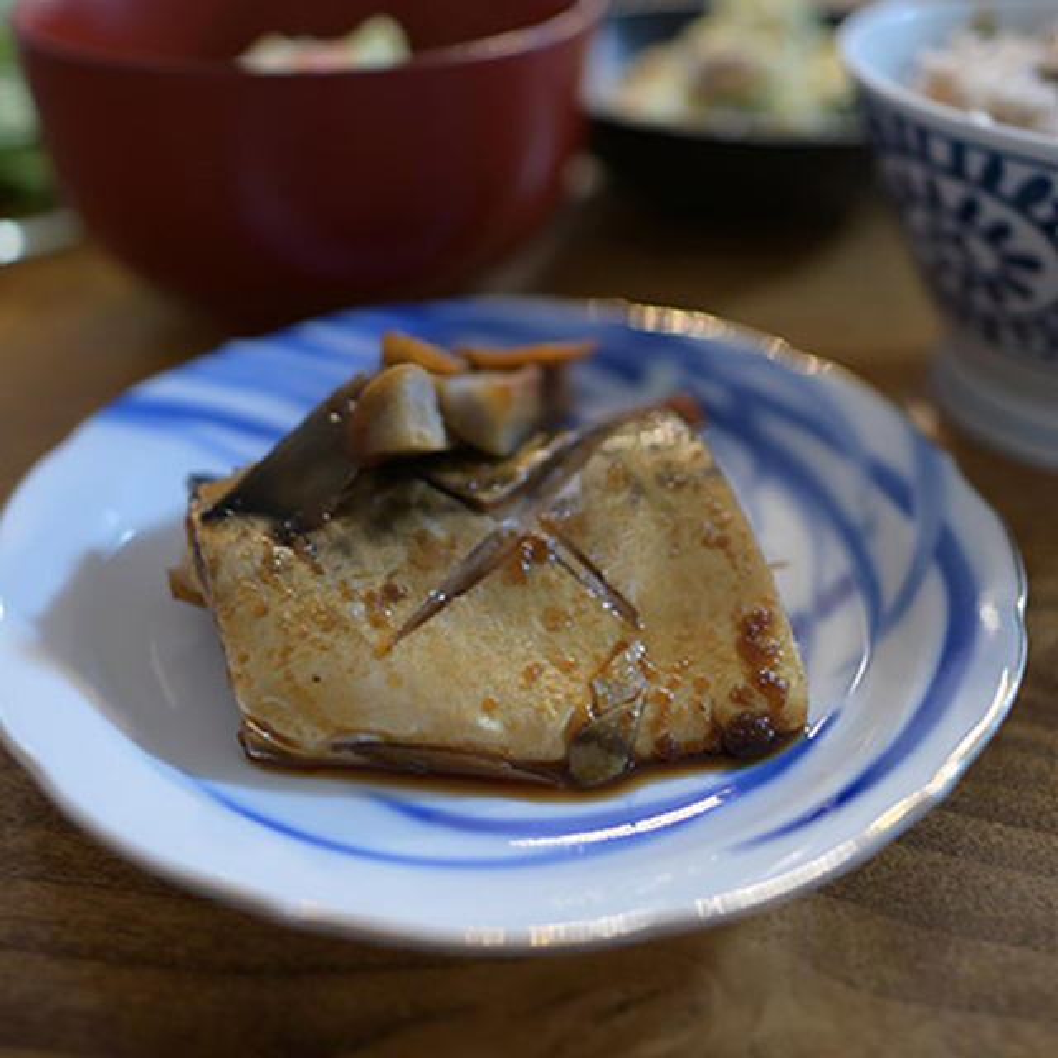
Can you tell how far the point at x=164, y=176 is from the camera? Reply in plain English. Depth: 39.4 centimetres.
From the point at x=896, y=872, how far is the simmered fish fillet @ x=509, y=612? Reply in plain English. About 7.4 centimetres apart.
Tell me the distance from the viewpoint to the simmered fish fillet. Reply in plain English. Around 29.6 centimetres.
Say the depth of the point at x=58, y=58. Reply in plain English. Close to 38.1 centimetres.
